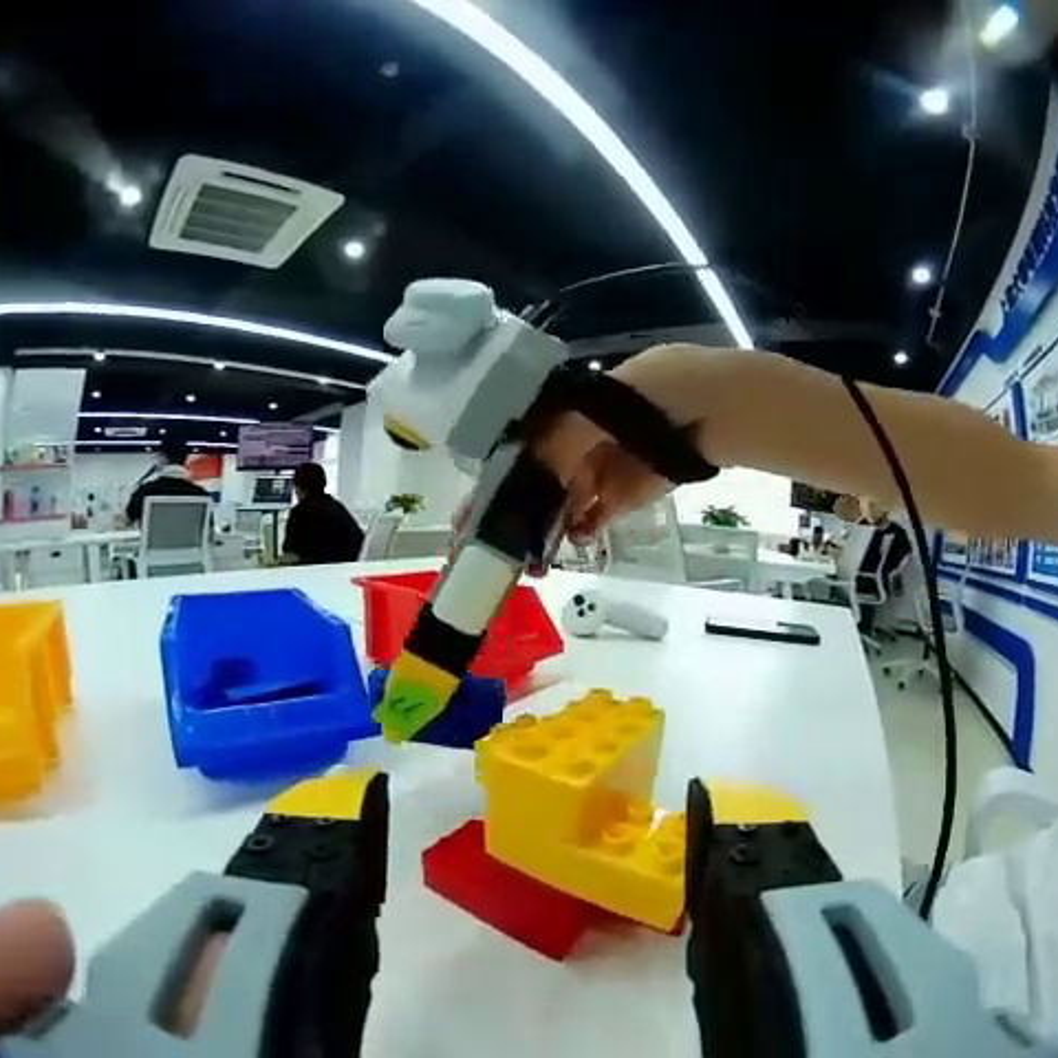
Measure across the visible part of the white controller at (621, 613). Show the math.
Actual size ~ 12.2 cm
Edge pixels: (563, 612), (662, 615)
Size in pixels = sqrt((662 - 563)**2 + (615 - 612)**2) = 99 px
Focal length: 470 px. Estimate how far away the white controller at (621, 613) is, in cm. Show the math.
Depth = focal length * actual size / size in pixels = 470 * 12.2 / 99 = 57.9 cm
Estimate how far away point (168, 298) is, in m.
2.409
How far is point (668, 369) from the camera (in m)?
0.178
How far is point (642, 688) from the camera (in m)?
0.391
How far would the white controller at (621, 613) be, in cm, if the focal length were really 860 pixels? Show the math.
Depth = focal length * actual size / size in pixels = 860 * 12.2 / 99 = 106.0 cm
